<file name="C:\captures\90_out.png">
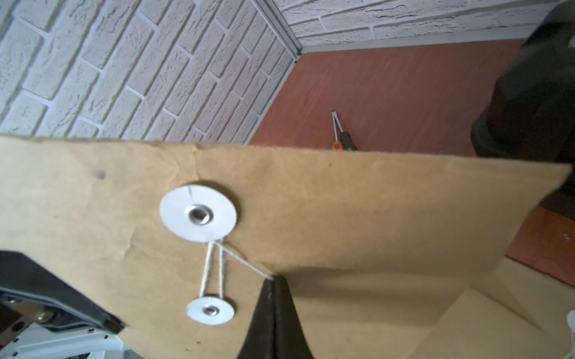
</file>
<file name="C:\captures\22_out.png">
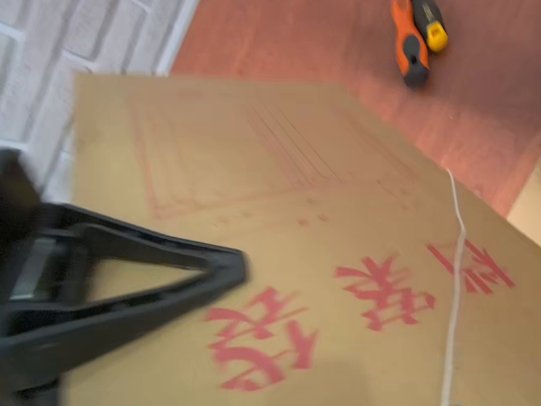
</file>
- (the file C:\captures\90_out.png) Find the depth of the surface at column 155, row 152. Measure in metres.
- about 0.062 meters
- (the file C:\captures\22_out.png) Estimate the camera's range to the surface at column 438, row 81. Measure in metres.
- about 0.359 meters
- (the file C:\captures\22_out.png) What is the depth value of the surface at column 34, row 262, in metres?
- about 0.158 meters
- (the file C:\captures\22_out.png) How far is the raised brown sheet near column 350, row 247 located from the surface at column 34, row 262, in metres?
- about 0.129 meters
